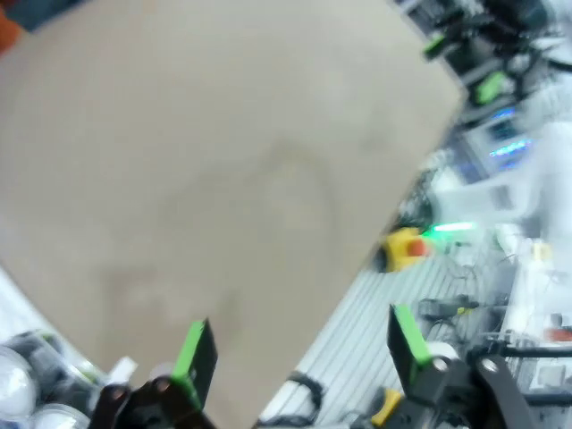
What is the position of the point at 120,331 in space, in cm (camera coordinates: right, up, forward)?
(-18.9, -10.9, 31.0)

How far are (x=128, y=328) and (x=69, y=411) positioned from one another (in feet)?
0.519

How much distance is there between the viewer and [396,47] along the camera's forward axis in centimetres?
63.3

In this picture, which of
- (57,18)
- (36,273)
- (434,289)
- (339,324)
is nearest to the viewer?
(36,273)

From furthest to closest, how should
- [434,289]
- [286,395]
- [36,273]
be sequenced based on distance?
[434,289] > [286,395] > [36,273]

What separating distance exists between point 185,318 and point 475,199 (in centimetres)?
66.1

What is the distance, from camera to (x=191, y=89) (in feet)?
1.287

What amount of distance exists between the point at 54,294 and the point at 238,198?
25.1 cm

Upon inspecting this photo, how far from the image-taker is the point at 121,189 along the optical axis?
335 millimetres

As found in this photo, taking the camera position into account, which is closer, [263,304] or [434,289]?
[263,304]

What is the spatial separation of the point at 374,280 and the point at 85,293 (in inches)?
21.38

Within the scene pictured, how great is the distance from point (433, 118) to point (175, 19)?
555 mm

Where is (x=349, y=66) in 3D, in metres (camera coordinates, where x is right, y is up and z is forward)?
(0.105, 0.306, 0.541)

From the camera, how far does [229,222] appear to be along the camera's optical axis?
392mm

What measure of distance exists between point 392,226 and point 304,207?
0.301 meters

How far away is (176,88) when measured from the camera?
0.383m

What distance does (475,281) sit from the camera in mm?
839

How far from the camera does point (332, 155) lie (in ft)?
1.588

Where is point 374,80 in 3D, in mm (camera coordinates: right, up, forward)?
(158, 292, 567)

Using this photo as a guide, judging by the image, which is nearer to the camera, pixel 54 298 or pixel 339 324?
pixel 54 298

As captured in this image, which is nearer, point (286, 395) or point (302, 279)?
point (302, 279)

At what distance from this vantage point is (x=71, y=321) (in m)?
0.284

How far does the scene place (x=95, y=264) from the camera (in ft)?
1.014
